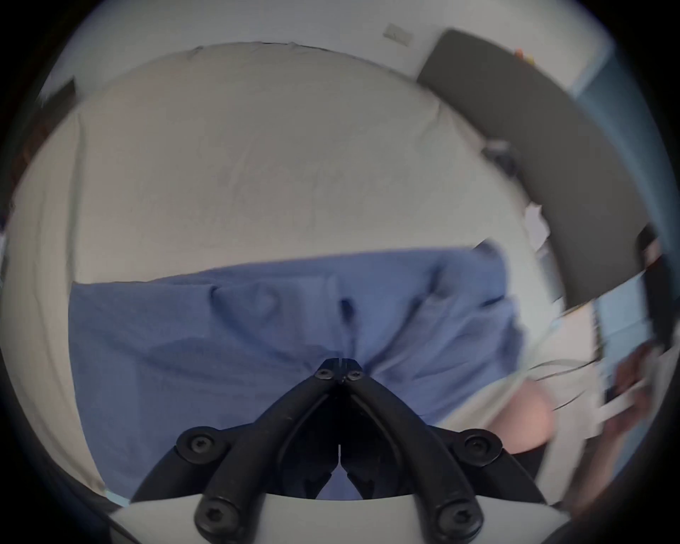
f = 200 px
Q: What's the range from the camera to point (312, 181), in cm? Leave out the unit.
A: 18.8
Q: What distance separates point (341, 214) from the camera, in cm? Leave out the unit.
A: 18.5
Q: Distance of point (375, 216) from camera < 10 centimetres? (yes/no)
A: no
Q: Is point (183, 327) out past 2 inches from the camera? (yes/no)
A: yes
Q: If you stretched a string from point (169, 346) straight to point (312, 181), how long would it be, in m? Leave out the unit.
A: 0.194
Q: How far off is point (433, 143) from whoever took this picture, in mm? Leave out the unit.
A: 339
